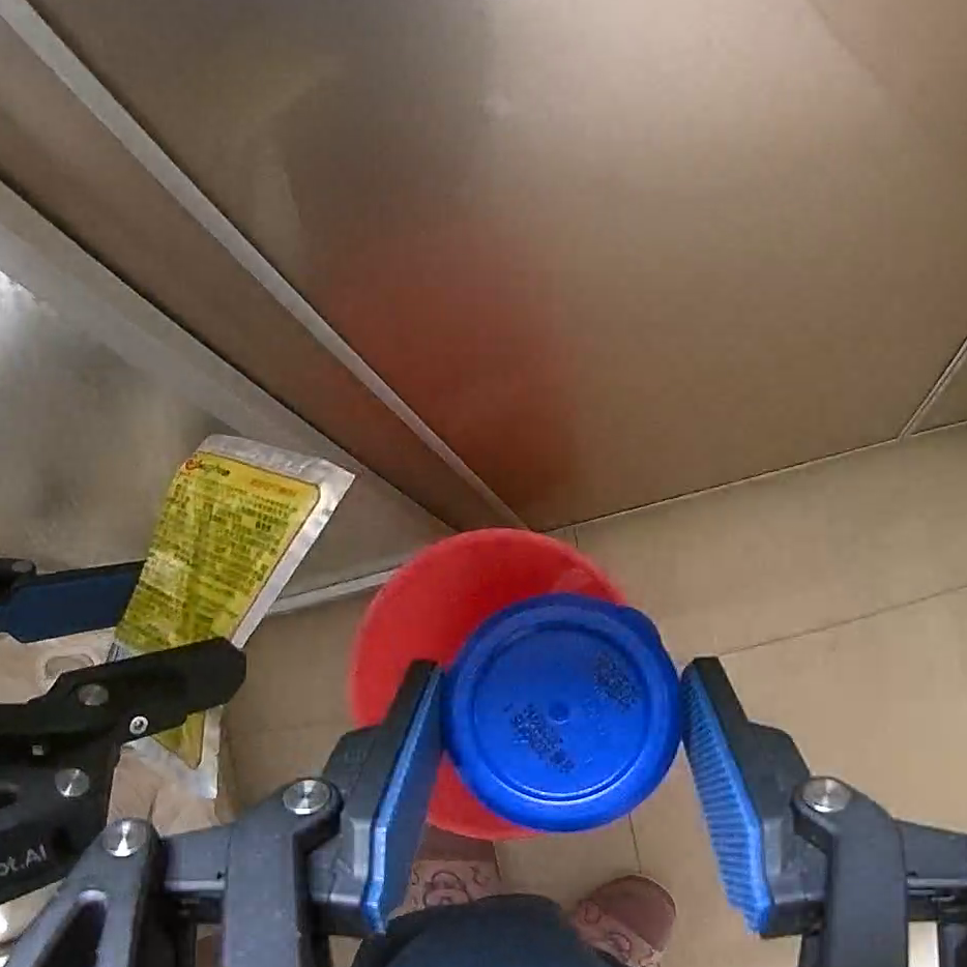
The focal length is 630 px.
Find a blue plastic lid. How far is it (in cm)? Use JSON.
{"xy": [563, 714], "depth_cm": 9.9}
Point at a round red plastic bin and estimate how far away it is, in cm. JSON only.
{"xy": [471, 575], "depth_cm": 44.6}
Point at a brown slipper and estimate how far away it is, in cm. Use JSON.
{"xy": [626, 916], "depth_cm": 49.0}
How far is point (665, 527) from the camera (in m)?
0.60
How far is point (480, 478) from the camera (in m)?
0.43
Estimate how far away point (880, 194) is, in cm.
21.8
